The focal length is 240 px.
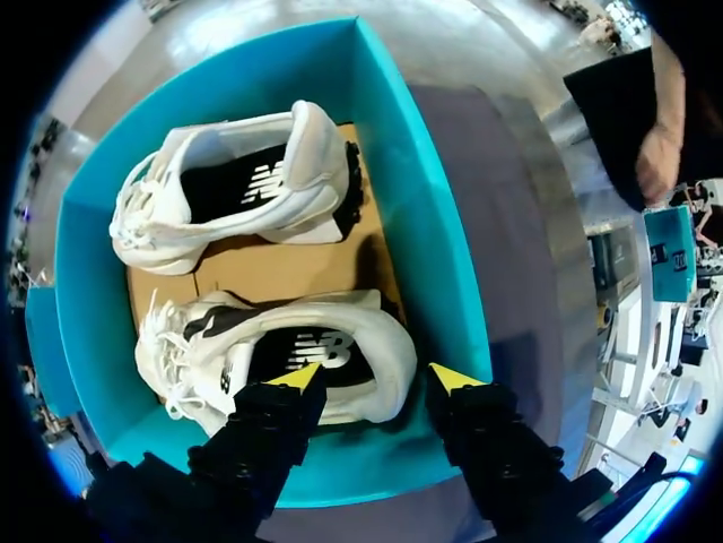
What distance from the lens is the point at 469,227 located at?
239mm

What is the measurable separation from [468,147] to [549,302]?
22.0cm

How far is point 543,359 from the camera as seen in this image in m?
0.245

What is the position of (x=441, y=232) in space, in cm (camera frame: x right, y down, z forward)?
(2.7, -2.0, 9.9)

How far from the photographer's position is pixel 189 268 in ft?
0.633

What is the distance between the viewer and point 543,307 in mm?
246

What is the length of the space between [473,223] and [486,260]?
1.68 inches

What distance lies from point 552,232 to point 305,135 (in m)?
0.312

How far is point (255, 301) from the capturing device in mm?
210

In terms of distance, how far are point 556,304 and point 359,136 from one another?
0.312 m

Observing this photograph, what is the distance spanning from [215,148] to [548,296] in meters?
0.385

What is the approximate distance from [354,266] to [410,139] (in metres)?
0.139

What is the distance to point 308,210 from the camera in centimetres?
14.7

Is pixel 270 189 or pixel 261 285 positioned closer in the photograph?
pixel 270 189

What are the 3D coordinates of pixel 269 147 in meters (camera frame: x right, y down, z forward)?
(-0.088, -0.106, 0.159)

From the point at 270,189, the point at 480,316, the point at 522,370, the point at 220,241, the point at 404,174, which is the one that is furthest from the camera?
the point at 522,370

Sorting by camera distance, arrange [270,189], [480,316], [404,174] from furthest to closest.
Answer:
[270,189] > [404,174] > [480,316]

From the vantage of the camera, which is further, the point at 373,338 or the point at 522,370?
the point at 522,370

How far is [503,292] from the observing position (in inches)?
9.48

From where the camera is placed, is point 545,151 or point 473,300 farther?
point 545,151

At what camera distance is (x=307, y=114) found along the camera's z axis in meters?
0.096

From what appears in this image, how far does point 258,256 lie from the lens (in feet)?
0.693

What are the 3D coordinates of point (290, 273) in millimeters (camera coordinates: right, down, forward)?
(-82, -4, 214)
